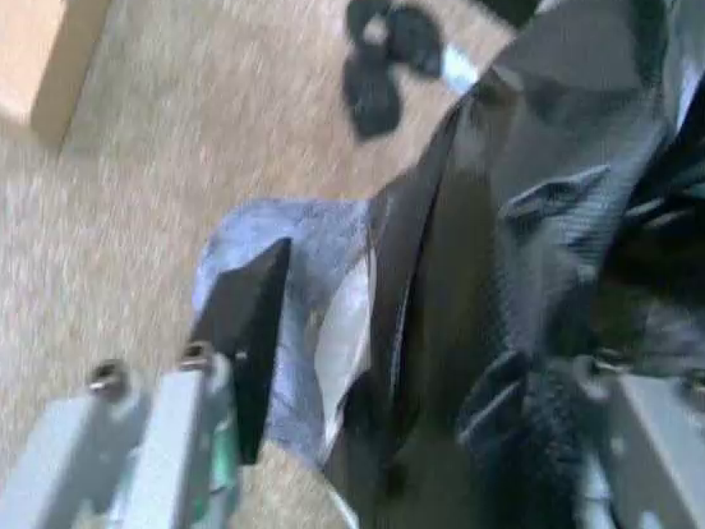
- What's the camera's distance to the spot at pixel (188, 12)?
- 335mm.
- Please determine how far apart the spot at pixel (188, 12) and the spot at pixel (106, 61) are.
- 71mm.
- Need depth of the spot at pixel (373, 93) from the camera.
- 397mm.
- Compute the depth of the spot at pixel (61, 352) in camera coordinates.
- 278mm.
- I need to know: is the spot at pixel (146, 189) over 150mm from the camera? Reply YES or NO.
- YES.
- I want to know how far the spot at pixel (97, 332) is from the camera.
- 288mm.
- Where along the depth axis is the spot at pixel (170, 155), counting from the camera?
- 319mm.
- What distance is the spot at pixel (106, 61) from the camera at?
- 307mm.
